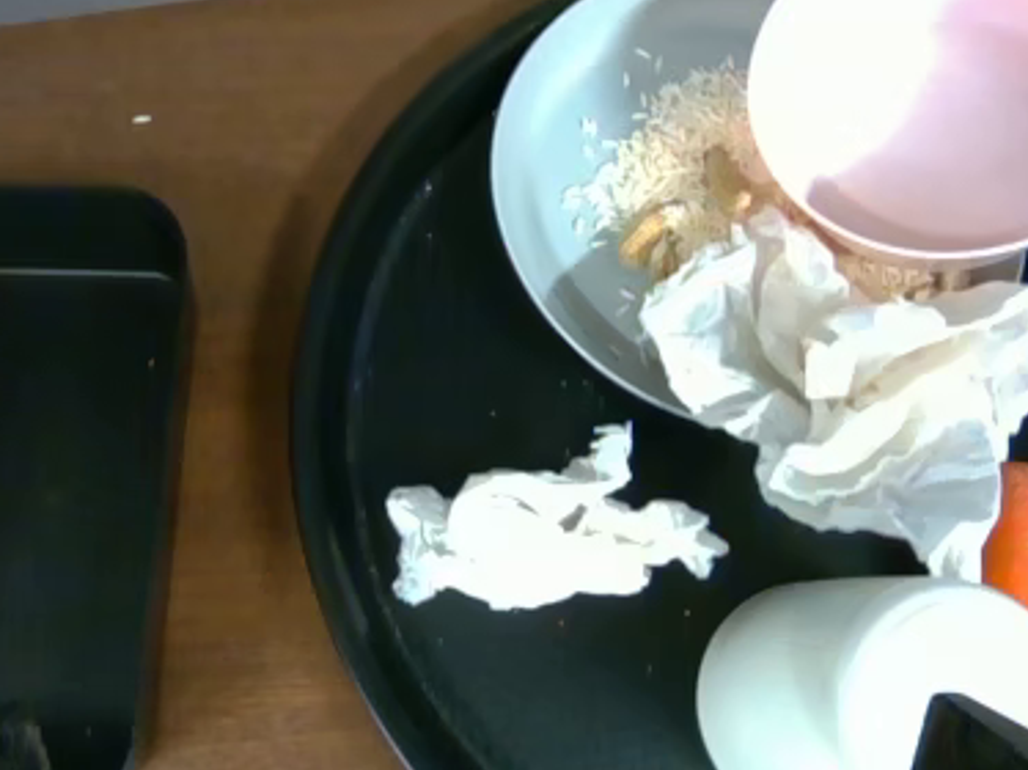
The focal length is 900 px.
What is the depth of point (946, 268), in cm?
26.7
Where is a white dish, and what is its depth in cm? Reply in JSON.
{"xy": [680, 12], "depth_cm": 33.5}
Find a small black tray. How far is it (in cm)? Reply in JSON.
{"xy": [531, 702], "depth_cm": 27.4}
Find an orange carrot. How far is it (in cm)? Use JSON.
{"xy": [1026, 543], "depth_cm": 26.3}
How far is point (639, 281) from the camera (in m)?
0.310
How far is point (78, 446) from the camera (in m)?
0.291
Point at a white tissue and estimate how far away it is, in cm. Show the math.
Position in the image: (880, 391)
Endpoints: (646, 297), (1007, 438)
Apparent span = sqrt((1007 - 646)^2 + (438 - 297)^2) = 388 px
Real span ≈ 10.8 cm
Distance from the camera = focal length * real span / apparent span = 900 * 10.8 / 388 = 25.1 cm
